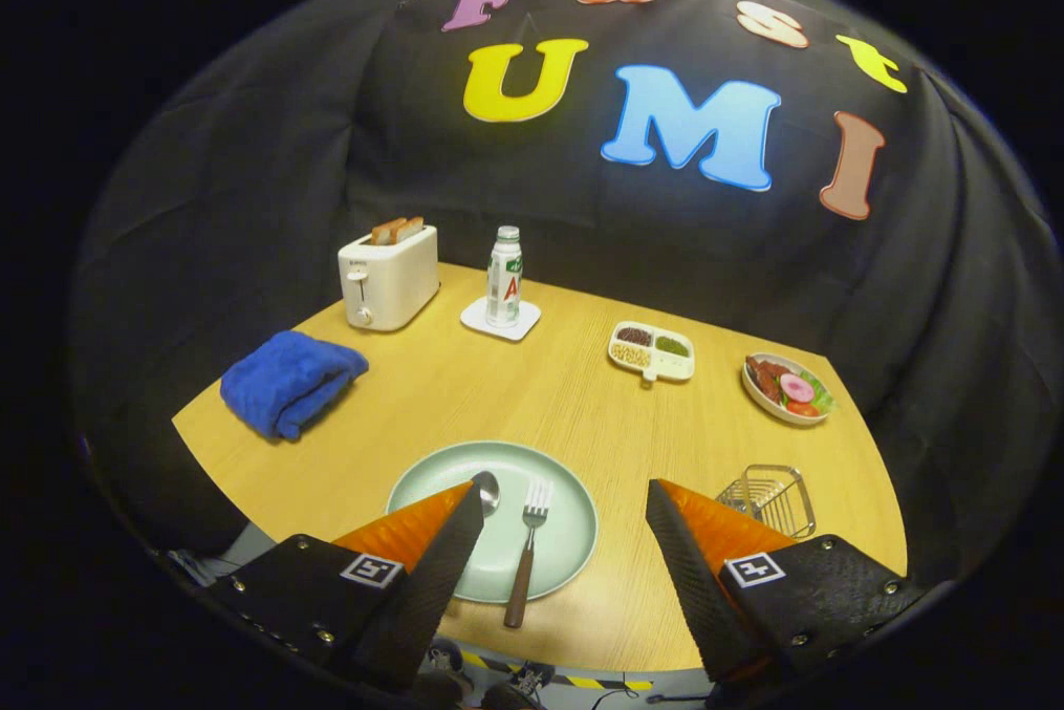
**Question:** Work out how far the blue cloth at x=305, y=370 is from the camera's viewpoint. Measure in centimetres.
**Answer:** 25.4 cm.

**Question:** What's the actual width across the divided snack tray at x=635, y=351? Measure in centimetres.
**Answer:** 13.5 cm.

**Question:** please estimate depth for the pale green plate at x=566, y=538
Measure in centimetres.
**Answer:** 23.8 cm.

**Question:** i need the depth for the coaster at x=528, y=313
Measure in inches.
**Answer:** 21.6 in.

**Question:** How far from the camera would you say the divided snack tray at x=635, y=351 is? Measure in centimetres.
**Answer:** 49.4 cm.

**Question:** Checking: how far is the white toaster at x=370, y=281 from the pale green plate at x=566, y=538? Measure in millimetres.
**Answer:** 424 mm.

